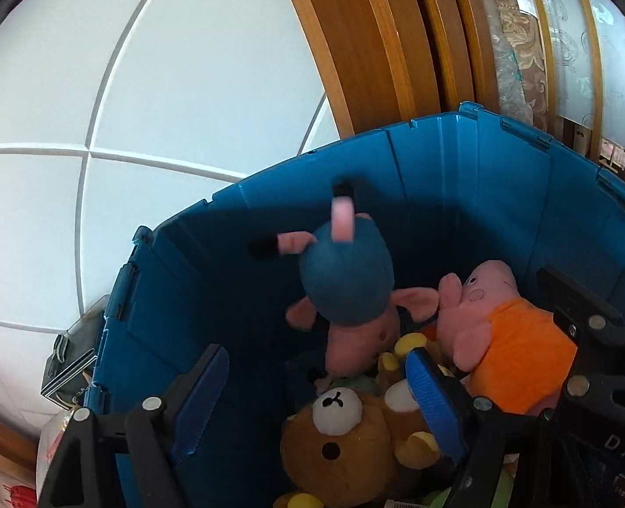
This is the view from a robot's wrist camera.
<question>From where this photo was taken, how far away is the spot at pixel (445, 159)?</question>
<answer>About 12.0 inches</answer>
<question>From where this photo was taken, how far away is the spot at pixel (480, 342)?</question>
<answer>About 6.7 inches</answer>
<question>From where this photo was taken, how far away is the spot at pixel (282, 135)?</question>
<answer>About 20.4 inches</answer>
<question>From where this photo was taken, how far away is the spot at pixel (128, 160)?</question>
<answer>About 15.6 inches</answer>
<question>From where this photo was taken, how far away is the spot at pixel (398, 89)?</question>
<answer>About 17.4 inches</answer>
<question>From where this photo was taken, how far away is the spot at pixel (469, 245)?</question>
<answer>About 13.0 inches</answer>
